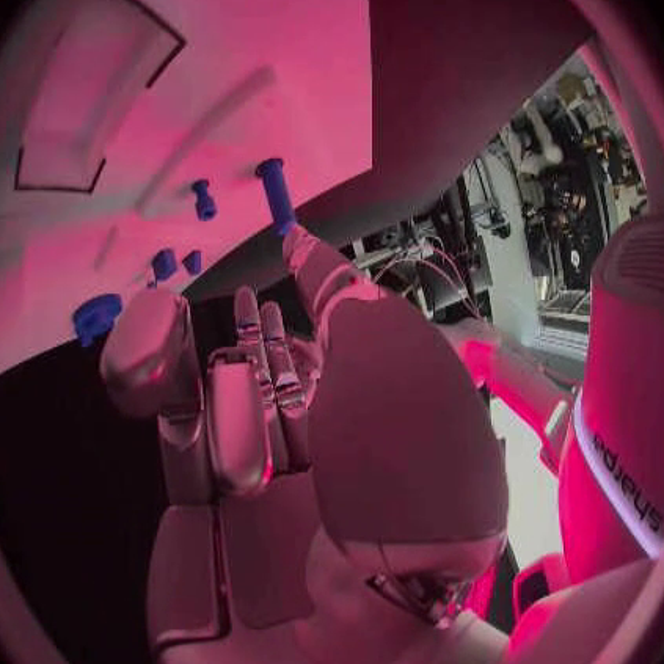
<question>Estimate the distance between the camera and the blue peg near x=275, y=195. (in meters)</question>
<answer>0.131 metres.</answer>
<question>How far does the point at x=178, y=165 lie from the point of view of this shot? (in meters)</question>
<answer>0.089 metres.</answer>
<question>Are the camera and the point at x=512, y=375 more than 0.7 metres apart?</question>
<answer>Nope.</answer>
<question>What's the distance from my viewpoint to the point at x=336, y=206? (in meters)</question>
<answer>0.300 metres.</answer>
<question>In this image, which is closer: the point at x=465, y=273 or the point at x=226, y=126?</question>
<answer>The point at x=226, y=126.</answer>
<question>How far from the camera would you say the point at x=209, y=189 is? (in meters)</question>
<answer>0.125 metres.</answer>
